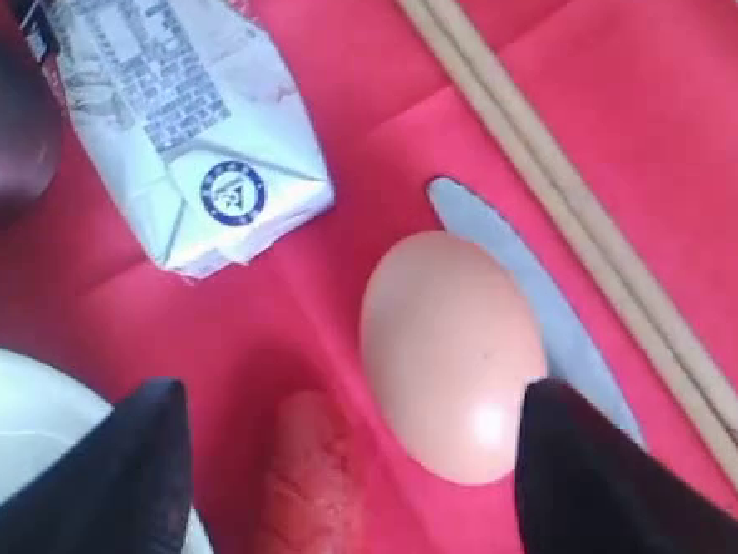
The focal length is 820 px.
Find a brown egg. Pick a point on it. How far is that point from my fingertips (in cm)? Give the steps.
Where the fingertips would meet: pixel (361, 441), depth ~ 12.0 cm
Brown egg: pixel (451, 346), depth ~ 17.9 cm
Forward = object depth - fingertip depth = 17.9 - 12.0 = 5.9 cm
Right of the fingertips ~ 2.0 cm
Down from the fingertips ~ -0.4 cm
Total distance = sqrt(forward**2 + right**2 + down**2) = sqrt(5.9**2 + 2.0**2 + (-0.4)**2) = 6.2 cm
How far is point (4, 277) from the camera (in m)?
0.22
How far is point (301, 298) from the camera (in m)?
0.22
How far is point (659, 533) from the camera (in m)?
0.08
